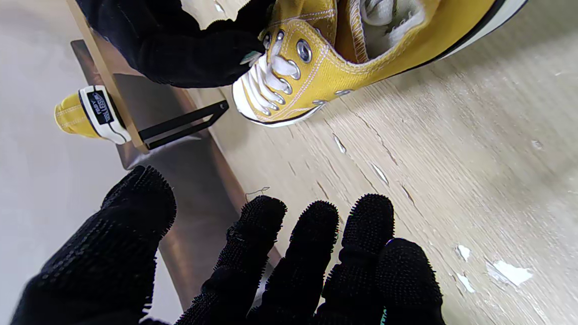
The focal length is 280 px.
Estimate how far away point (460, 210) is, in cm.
15.3
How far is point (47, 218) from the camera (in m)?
0.55
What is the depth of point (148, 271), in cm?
6.8
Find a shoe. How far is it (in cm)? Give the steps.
Location: (88, 118)
Endpoints: (70, 133), (115, 109)
Span in pixels = √((115 − 70)² + (133 − 109)²) = 51 px
Real span ≈ 6.6 cm
Distance = focal length × real span / span in pixels = 280 × 6.6 / 51 = 36.2 cm
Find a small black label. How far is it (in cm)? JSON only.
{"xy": [96, 97], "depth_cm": 36.0}
